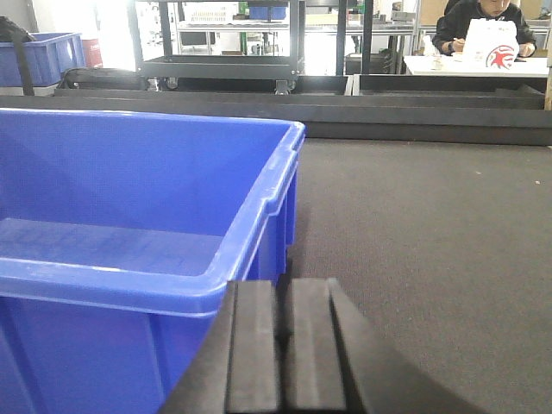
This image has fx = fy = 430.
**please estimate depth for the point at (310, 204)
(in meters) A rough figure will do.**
roughly 0.68 m

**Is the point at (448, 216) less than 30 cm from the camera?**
no

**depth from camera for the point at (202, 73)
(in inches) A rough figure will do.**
roughly 64 in

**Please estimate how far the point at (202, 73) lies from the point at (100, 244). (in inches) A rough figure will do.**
roughly 46 in

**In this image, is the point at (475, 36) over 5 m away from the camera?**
no

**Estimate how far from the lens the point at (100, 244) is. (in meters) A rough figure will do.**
roughly 0.58 m

